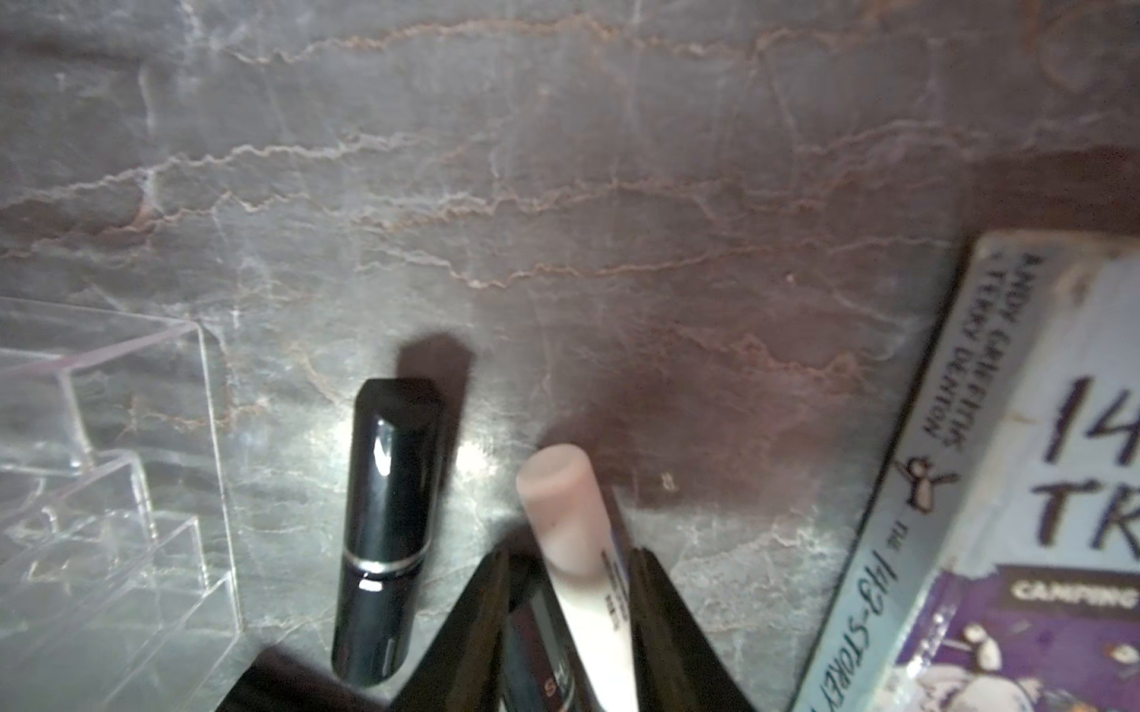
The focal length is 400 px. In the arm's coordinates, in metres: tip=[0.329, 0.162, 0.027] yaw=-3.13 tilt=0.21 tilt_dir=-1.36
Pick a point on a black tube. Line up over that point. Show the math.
Black tube: at (543, 648)
Where the gripper would land: (565, 575)
Error right in the image ≈ -0.005 m
Error up in the image ≈ -0.025 m
Image right, in the arm's axes = (cos(yaw), sin(yaw)) = (cos(-3.13), sin(-3.13)) = (-1.000, -0.012)
Image up, in the arm's axes = (-sin(yaw), cos(yaw)) = (0.012, -1.000)
Move = error right × image right + error up × image up = -0.005 × (-1.000, -0.012) + (-0.025) × (0.012, -1.000) = (0.005, 0.025) m
Target = tip + move = (0.329, 0.162) + (0.005, 0.025) = (0.334, 0.187) m
Distance to move = √(0.005² + 0.025²) = 0.025 m
Lined up to begin with (within 0.02 m)? 0.025 ≥ 0.02, so no
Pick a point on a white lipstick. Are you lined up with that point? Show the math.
White lipstick: at (580, 555)
Where the gripper would land: (565, 575)
Error right in the image ≈ 0.003 m
Error up in the image ≈ 0.005 m
Image right, in the arm's axes = (cos(yaw), sin(yaw)) = (cos(-3.13), sin(-3.13)) = (-1.000, -0.012)
Image up, in the arm's axes = (-sin(yaw), cos(yaw)) = (0.012, -1.000)
Move = error right × image right + error up × image up = 0.003 × (-1.000, -0.012) + 0.005 × (0.012, -1.000) = (-0.003, -0.005) m
Target = tip + move = (0.329, 0.162) + (-0.003, -0.005) = (0.326, 0.157) m
Distance to move = √((-0.003)² + (-0.005)²) = 0.006 m
Lined up (within 0.02 m)? 0.006 < 0.02, so yes
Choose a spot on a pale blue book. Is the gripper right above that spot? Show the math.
Pale blue book: at (1018, 492)
Where the gripper would land: (565, 575)
Error right in the image ≈ 0.093 m
Error up in the image ≈ 0.026 m
Image right, in the arm's axes = (cos(yaw), sin(yaw)) = (cos(-3.13), sin(-3.13)) = (-1.000, -0.012)
Image up, in the arm's axes = (-sin(yaw), cos(yaw)) = (0.012, -1.000)
Move = error right × image right + error up × image up = 0.093 × (-1.000, -0.012) + 0.026 × (0.012, -1.000) = (-0.093, -0.027) m
Target = tip + move = (0.329, 0.162) + (-0.093, -0.027) = (0.236, 0.135) m
Distance to move = √((-0.093)² + (-0.027)²) = 0.097 m
Lined up (within 0.02 m)? 0.097 ≥ 0.02, so no
